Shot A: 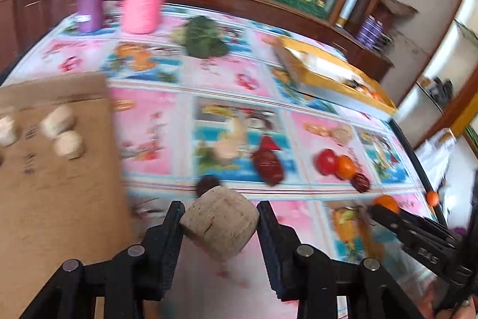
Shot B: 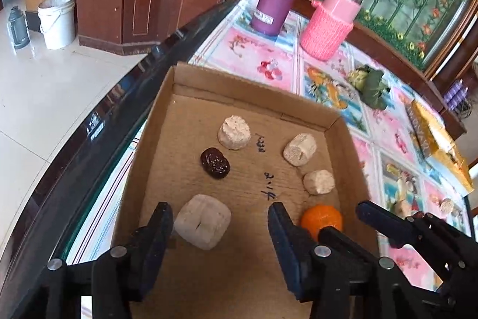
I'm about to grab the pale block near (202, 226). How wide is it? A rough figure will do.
3 cm

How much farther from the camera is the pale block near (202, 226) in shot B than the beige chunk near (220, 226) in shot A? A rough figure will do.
4 cm

